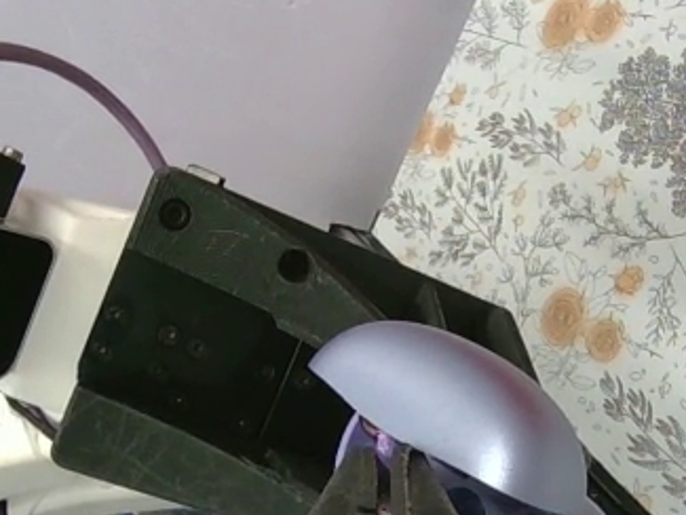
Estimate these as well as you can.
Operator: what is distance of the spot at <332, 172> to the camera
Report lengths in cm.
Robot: Roughly 79.3 cm from the viewpoint.
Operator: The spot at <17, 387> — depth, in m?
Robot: The depth is 0.230 m.
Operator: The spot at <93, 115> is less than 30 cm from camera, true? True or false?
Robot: False
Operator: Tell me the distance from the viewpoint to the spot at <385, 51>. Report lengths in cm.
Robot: I'd estimate 75.9 cm.
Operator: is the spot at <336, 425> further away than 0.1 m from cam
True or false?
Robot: True
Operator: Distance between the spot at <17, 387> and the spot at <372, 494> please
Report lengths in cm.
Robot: That's roughly 14.8 cm.
